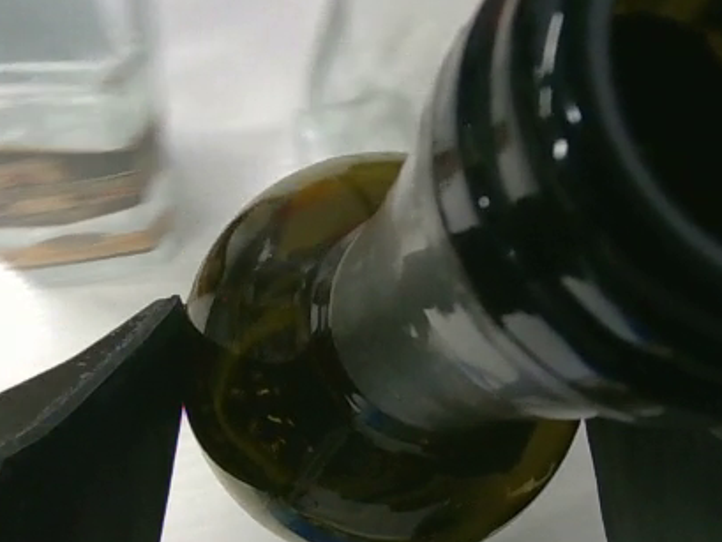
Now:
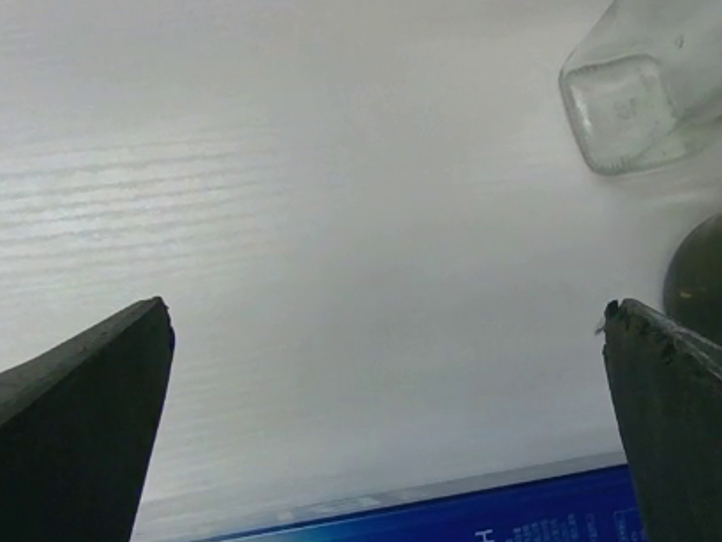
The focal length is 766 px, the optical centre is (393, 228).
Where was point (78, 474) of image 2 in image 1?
on the gripper
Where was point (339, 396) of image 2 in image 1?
out of view
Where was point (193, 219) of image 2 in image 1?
out of view
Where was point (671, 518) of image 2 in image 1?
on the gripper
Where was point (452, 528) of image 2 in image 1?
out of view
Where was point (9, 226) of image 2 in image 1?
out of view
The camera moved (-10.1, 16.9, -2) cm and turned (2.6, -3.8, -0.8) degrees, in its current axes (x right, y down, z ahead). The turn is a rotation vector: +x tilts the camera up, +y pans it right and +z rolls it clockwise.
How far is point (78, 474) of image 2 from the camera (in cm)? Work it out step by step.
In image 1: it moves with the camera, so can't triangulate
Estimated depth ≈ 10.5 cm
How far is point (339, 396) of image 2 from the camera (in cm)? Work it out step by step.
In image 1: out of view, so can't triangulate
Estimated depth ≈ 27.0 cm
